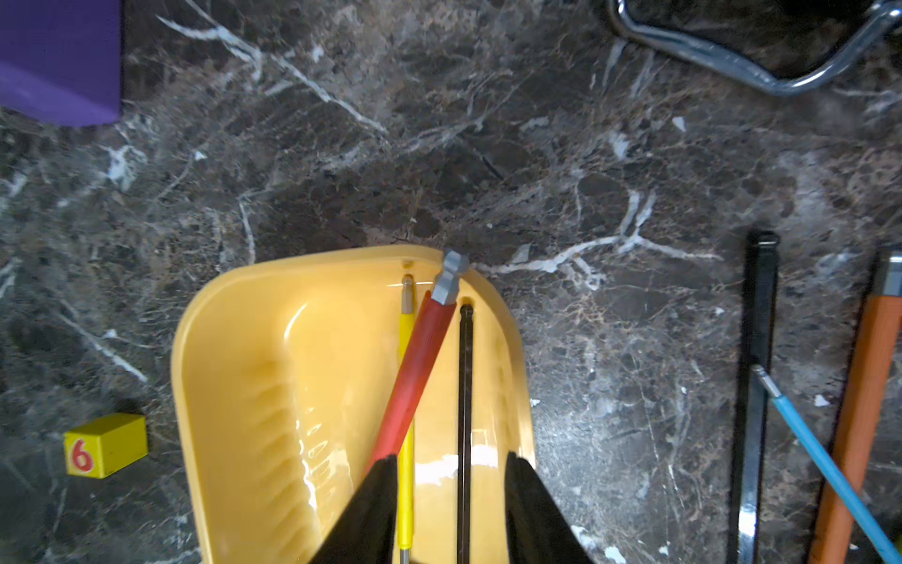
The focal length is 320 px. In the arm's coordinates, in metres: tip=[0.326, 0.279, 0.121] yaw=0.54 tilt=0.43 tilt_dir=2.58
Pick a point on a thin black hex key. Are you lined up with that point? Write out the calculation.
Thin black hex key: pixel (466, 381)
Going straight down, the gripper lands at: (481, 361)
Offset right in the picture: about -0.009 m
Offset up in the picture: about -0.011 m
Picture right, in the arm's axes = (cos(yaw), sin(yaw)) = (cos(0.54), sin(0.54)) = (0.858, 0.514)
Picture up, in the arm's axes = (-sin(yaw), cos(yaw)) = (-0.514, 0.858)
Move = offset right * picture right + offset up * picture up = -0.009 * (0.858, 0.514) + (-0.011) * (-0.514, 0.858) = (-0.002, -0.014) m
Goal = tip + move = (0.326, 0.279) + (-0.002, -0.014) = (0.324, 0.265) m
Distance to move = sqrt((-0.002)^2 + (-0.014)^2) = 0.014 m
Lined up (within 0.02 m)? 0.014 < 0.02, so yes
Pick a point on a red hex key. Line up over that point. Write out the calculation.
Red hex key: pixel (414, 372)
Going straight down, the gripper lands at: (481, 361)
Offset right in the picture: about -0.024 m
Offset up in the picture: about 0.012 m (measured in the arm's xy plane; from this camera angle, the point appears below the landing spot)
Picture right, in the arm's axes = (cos(yaw), sin(yaw)) = (cos(0.54), sin(0.54)) = (0.858, 0.514)
Picture up, in the arm's axes = (-sin(yaw), cos(yaw)) = (-0.514, 0.858)
Move = offset right * picture right + offset up * picture up = -0.024 * (0.858, 0.514) + 0.012 * (-0.514, 0.858) = (-0.027, -0.002) m
Goal = tip + move = (0.326, 0.279) + (-0.027, -0.002) = (0.299, 0.277) m
Distance to move = sqrt((-0.027)^2 + (-0.002)^2) = 0.027 m
Lined up already (within 0.02 m)? 0.027 >= 0.02, so no
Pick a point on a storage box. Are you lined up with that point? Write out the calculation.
Storage box: pixel (233, 391)
Going straight down, the gripper lands at: (481, 361)
Offset right in the picture: about -0.135 m
Offset up in the picture: about -0.012 m
Picture right, in the arm's axes = (cos(yaw), sin(yaw)) = (cos(0.54), sin(0.54)) = (0.858, 0.514)
Picture up, in the arm's axes = (-sin(yaw), cos(yaw)) = (-0.514, 0.858)
Move = offset right * picture right + offset up * picture up = -0.135 * (0.858, 0.514) + (-0.012) * (-0.514, 0.858) = (-0.110, -0.080) m
Goal = tip + move = (0.326, 0.279) + (-0.110, -0.080) = (0.216, 0.199) m
Distance to move = sqrt((-0.110)^2 + (-0.080)^2) = 0.136 m
Lined up (within 0.02 m)? 0.136 >= 0.02, so no
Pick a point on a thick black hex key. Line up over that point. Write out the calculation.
Thick black hex key: pixel (759, 301)
Going straight down, the gripper lands at: (481, 361)
Offset right in the picture: about 0.146 m
Offset up in the picture: about 0.039 m
Picture right, in the arm's axes = (cos(yaw), sin(yaw)) = (cos(0.54), sin(0.54)) = (0.858, 0.514)
Picture up, in the arm's axes = (-sin(yaw), cos(yaw)) = (-0.514, 0.858)
Move = offset right * picture right + offset up * picture up = 0.146 * (0.858, 0.514) + 0.039 * (-0.514, 0.858) = (0.105, 0.109) m
Goal = tip + move = (0.326, 0.279) + (0.105, 0.109) = (0.431, 0.388) m
Distance to move = sqrt(0.105^2 + 0.109^2) = 0.151 m
Lined up already (within 0.02 m)? 0.151 >= 0.02, so no
